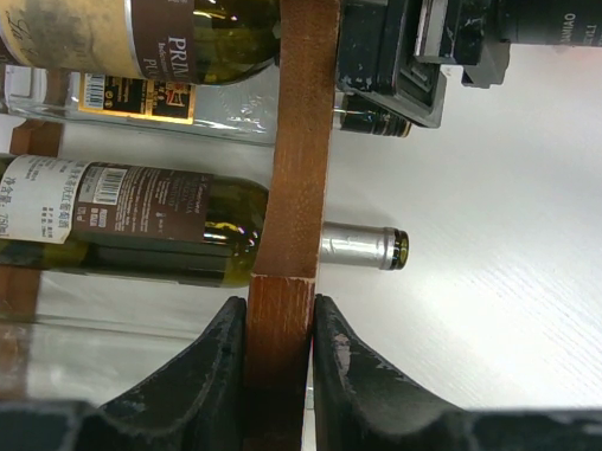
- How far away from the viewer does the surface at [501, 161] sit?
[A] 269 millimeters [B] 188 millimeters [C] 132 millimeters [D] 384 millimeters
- [D]
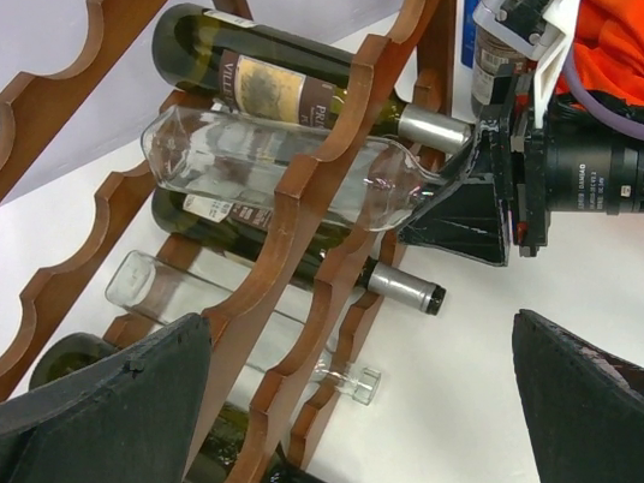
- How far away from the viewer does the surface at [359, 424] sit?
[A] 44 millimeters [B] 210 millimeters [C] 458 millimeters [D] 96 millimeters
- [C]
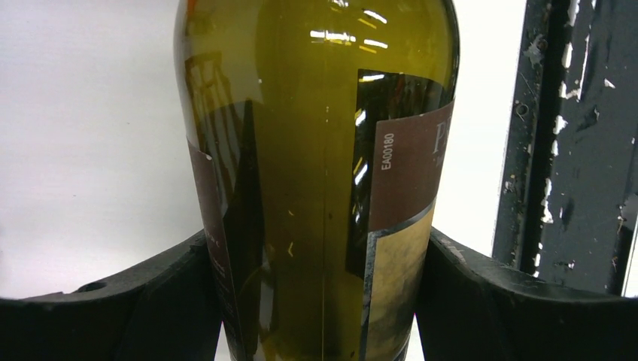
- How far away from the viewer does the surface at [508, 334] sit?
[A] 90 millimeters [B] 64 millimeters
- [B]
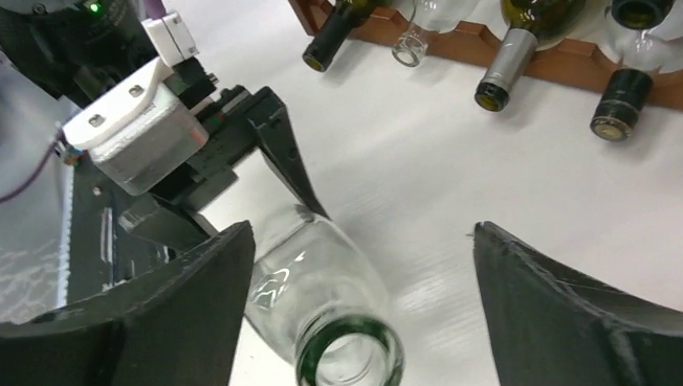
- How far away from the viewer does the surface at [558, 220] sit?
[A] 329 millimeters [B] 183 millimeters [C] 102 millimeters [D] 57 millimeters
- [A]
